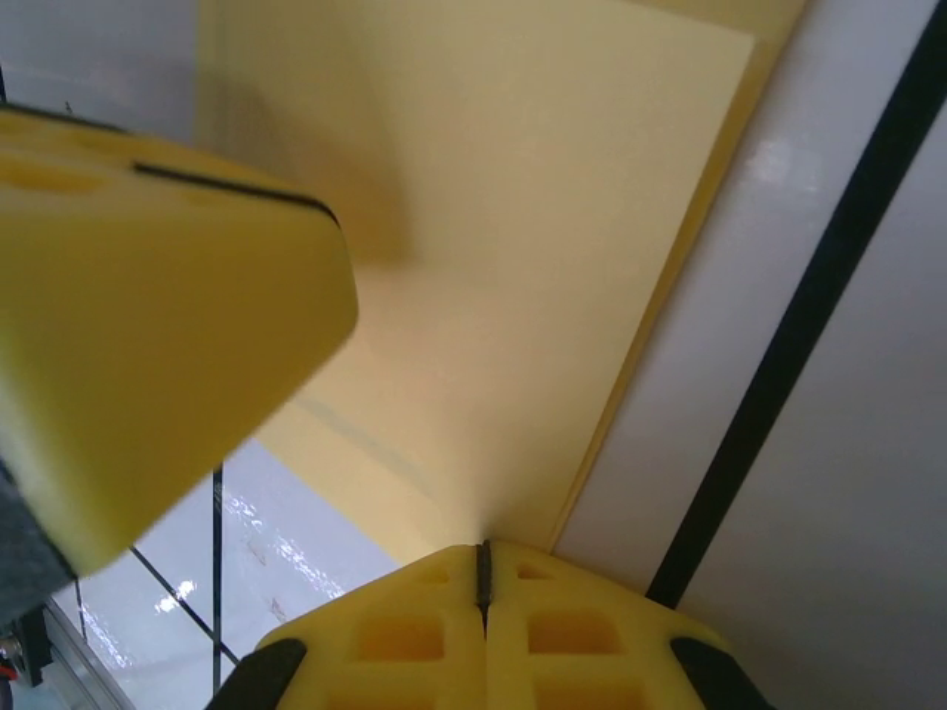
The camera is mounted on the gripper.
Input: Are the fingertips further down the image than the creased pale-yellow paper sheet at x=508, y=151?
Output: Yes.
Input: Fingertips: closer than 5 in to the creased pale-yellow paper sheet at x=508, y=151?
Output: Yes.
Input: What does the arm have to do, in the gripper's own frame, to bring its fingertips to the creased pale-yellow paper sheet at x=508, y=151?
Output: 0.1 in to the right, 2.5 in up, 0.4 in forward.
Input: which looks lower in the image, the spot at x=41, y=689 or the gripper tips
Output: The spot at x=41, y=689.
